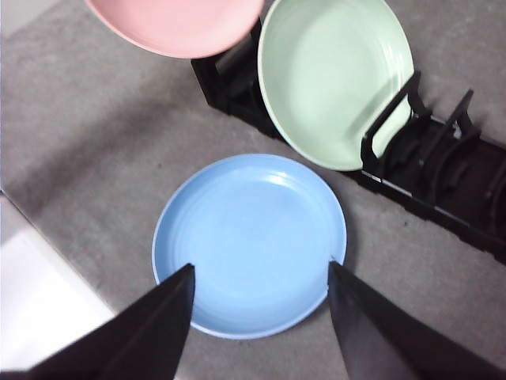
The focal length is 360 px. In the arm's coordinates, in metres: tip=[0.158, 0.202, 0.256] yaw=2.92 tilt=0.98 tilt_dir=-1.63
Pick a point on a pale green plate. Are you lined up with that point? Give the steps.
Pale green plate: pixel (336, 61)
Where the gripper would land if lowered vertically: (321, 370)
Gap right in the image ≈ 0.050 m
Gap up in the image ≈ 0.290 m
Image right, in the arm's axes = (cos(yaw), sin(yaw)) = (cos(2.92), sin(2.92)) = (-0.976, 0.220)
Image up, in the arm's axes = (-sin(yaw), cos(yaw)) = (-0.220, -0.976)
Move = gap right × image right + gap up × image up = 0.050 × (-0.976, 0.220) + 0.290 × (-0.220, -0.976) = (-0.113, -0.272) m
Goal = tip + move = (0.158, 0.202) + (-0.113, -0.272) = (0.045, -0.070) m
Distance to move = √((-0.113)² + (-0.272)²) = 0.295 m
Lined up (within 0.02 m)? 0.295 ≥ 0.02, so no
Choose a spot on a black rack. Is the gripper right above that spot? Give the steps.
Black rack: pixel (441, 169)
Where the gripper would land if lowered vertically: (321, 370)
Gap right in the image ≈ 0.138 m
Gap up in the image ≈ 0.176 m
Image right, in the arm's axes = (cos(yaw), sin(yaw)) = (cos(2.92), sin(2.92)) = (-0.976, 0.220)
Image up, in the arm's axes = (-sin(yaw), cos(yaw)) = (-0.220, -0.976)
Move = gap right × image right + gap up × image up = 0.138 × (-0.976, 0.220) + 0.176 × (-0.220, -0.976) = (-0.173, -0.141) m
Goal = tip + move = (0.158, 0.202) + (-0.173, -0.141) = (-0.015, 0.061) m
Distance to move = √((-0.173)² + (-0.141)²) = 0.223 m
Lined up (within 0.02 m)? 0.223 ≥ 0.02, so no
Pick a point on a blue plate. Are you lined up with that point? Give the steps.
Blue plate: pixel (257, 222)
Where the gripper would land if lowered vertically: (321, 370)
Gap right in the image ≈ -0.055 m
Gap up in the image ≈ 0.145 m
Image right, in the arm's axes = (cos(yaw), sin(yaw)) = (cos(2.92), sin(2.92)) = (-0.976, 0.220)
Image up, in the arm's axes = (-sin(yaw), cos(yaw)) = (-0.220, -0.976)
Move = gap right × image right + gap up × image up = -0.055 × (-0.976, 0.220) + 0.145 × (-0.220, -0.976) = (0.022, -0.154) m
Goal = tip + move = (0.158, 0.202) + (0.022, -0.154) = (0.180, 0.048) m
Distance to move = √(0.022² + (-0.154)²) = 0.156 m
Lined up (within 0.02 m)? 0.156 ≥ 0.02, so no
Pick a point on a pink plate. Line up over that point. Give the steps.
Pink plate: pixel (172, 28)
Where the gripper would land if lowered vertically: (321, 370)
Gap right in the image ≈ -0.106 m
Gap up in the image ≈ 0.285 m
Image right, in the arm's axes = (cos(yaw), sin(yaw)) = (cos(2.92), sin(2.92)) = (-0.976, 0.220)
Image up, in the arm's axes = (-sin(yaw), cos(yaw)) = (-0.220, -0.976)
Move = gap right × image right + gap up × image up = -0.106 × (-0.976, 0.220) + 0.285 × (-0.220, -0.976) = (0.041, -0.301) m
Goal = tip + move = (0.158, 0.202) + (0.041, -0.301) = (0.199, -0.099) m
Distance to move = √(0.041² + (-0.301)²) = 0.304 m
Lined up already (within 0.02 m)? 0.304 ≥ 0.02, so no
